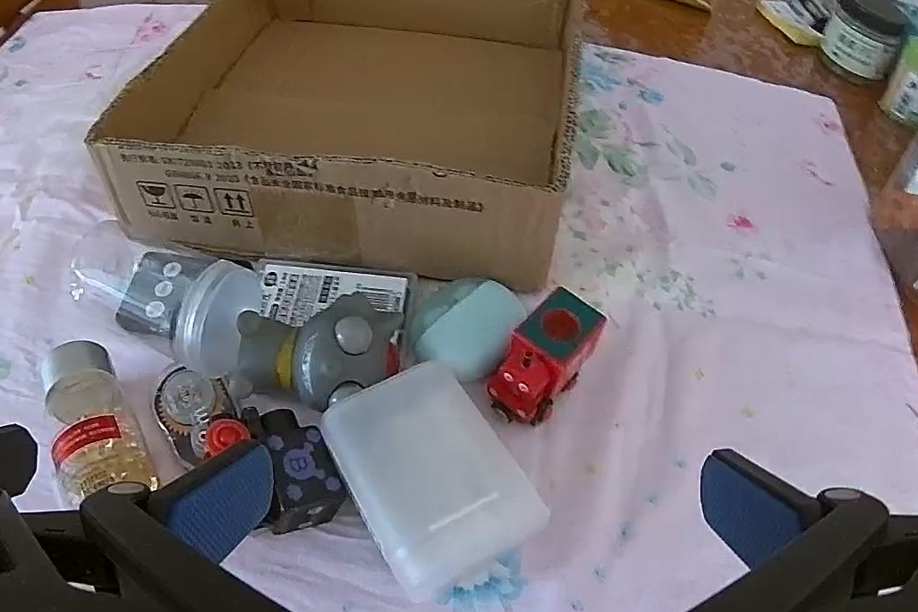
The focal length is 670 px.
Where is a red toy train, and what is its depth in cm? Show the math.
Location: (547, 361)
Endpoints: (507, 416), (579, 298)
Size in pixels = √((579 - 507)² + (416 - 298)²) = 138 px
True size ≈ 6.2 cm
Distance = focal length × true size / size in pixels = 670 × 6.2 / 138 = 30.1 cm
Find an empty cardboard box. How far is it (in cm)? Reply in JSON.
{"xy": [331, 211], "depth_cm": 31.7}
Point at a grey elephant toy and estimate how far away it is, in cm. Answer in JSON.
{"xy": [324, 354], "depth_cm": 27.2}
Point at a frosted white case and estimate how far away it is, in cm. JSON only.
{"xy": [436, 483], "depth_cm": 25.2}
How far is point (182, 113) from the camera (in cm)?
39.1
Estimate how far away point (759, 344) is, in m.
0.348
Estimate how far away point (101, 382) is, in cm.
26.4
